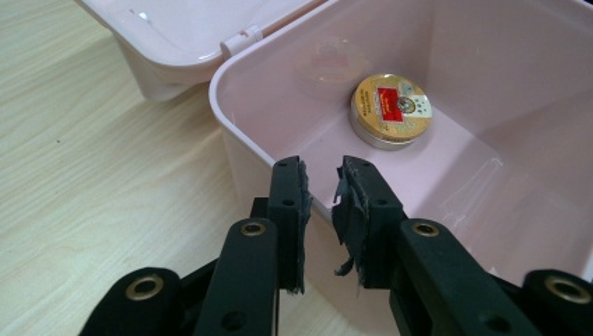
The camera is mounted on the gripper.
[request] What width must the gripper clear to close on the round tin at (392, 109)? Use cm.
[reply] Somewhere near 6.8 cm.
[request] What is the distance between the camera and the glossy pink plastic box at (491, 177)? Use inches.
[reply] 10.6 in from the camera.
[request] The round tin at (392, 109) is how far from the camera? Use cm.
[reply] Its depth is about 26.3 cm.
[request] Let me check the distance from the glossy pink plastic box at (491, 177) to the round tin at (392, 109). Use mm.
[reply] About 108 mm, straight-line.
